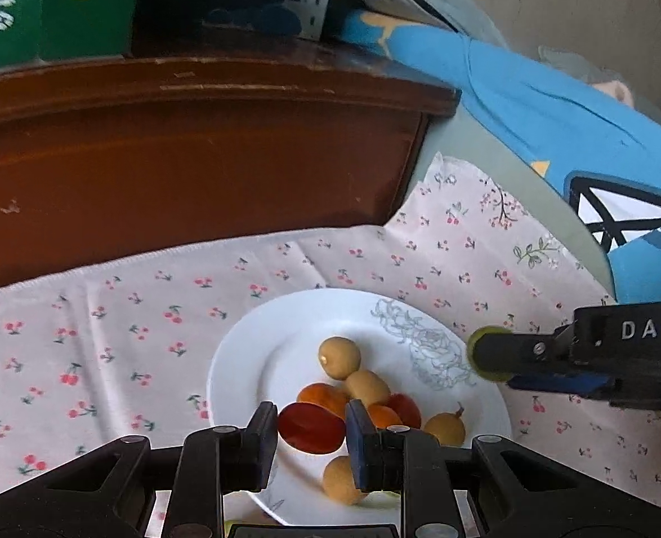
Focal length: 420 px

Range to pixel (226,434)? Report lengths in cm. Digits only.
10.2

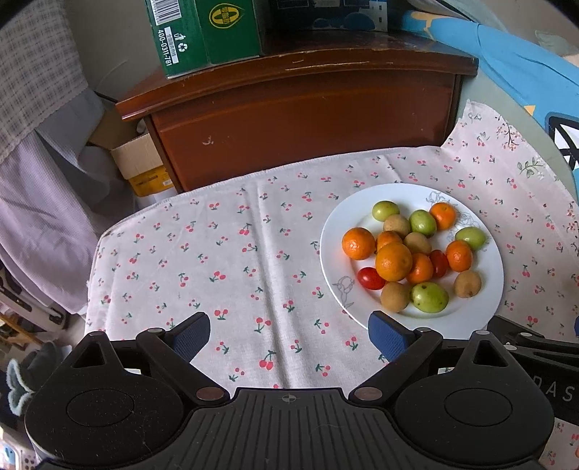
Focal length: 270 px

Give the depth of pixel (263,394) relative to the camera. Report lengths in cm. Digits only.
6.0

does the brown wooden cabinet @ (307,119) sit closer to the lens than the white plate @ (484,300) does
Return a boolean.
False

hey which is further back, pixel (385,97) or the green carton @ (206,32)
pixel (385,97)

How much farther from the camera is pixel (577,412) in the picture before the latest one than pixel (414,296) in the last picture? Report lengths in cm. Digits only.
8.8

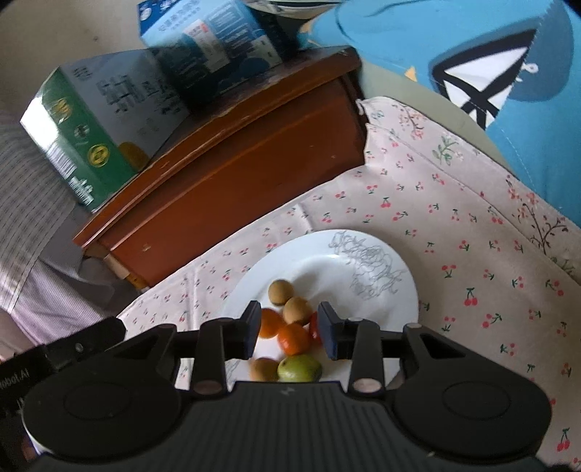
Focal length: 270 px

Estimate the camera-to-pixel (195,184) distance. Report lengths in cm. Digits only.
34.6

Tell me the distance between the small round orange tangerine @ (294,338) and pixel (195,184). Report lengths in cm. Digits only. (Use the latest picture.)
24.3

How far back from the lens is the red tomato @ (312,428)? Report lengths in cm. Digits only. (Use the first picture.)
14.4

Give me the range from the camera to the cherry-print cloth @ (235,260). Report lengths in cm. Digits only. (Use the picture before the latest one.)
29.3

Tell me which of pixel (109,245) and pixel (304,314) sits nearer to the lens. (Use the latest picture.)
pixel (304,314)

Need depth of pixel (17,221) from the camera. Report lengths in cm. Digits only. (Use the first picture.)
24.4

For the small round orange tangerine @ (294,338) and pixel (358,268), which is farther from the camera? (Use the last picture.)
pixel (358,268)

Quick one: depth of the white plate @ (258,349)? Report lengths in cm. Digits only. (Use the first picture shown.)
27.1

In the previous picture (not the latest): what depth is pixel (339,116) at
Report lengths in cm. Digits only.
32.8

